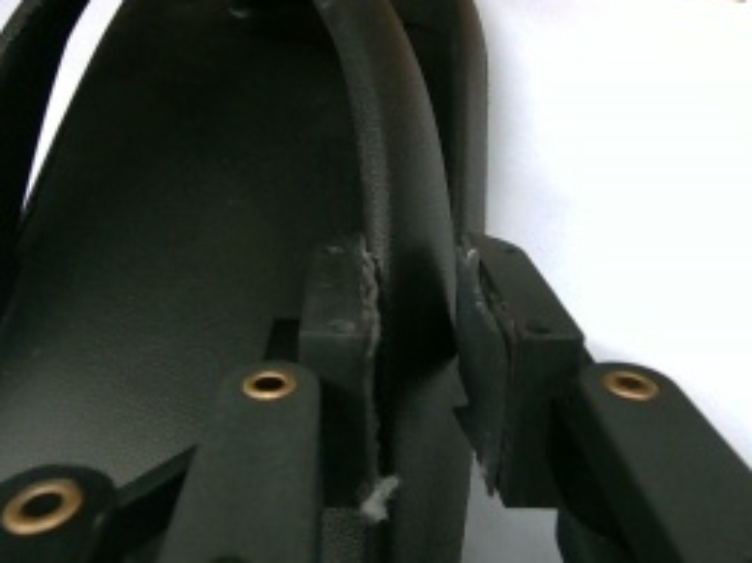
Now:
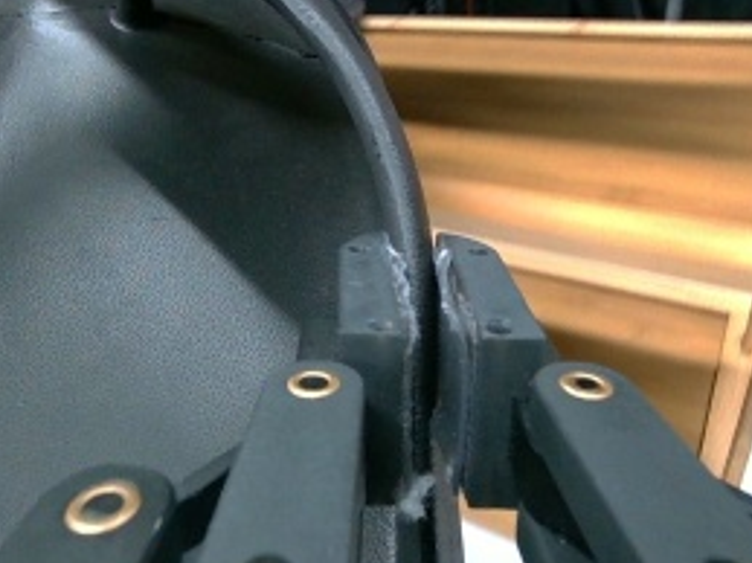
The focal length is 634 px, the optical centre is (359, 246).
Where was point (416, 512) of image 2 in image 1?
moved
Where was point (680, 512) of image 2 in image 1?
on the gripper
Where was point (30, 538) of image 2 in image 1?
on the gripper
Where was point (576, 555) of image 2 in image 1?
on the gripper
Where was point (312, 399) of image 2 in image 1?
on the gripper
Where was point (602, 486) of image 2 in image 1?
on the gripper
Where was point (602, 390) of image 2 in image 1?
on the gripper
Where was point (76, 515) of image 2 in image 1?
on the gripper
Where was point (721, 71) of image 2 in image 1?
out of view
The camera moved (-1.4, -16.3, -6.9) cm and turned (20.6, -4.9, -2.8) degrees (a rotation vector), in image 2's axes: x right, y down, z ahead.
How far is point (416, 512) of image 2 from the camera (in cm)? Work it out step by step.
In image 1: it moved, so can't triangulate
Depth by eye ≈ 9.0 cm
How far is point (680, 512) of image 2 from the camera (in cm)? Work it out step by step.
In image 1: it moves with the camera, so can't triangulate
Depth by eye ≈ 5.4 cm
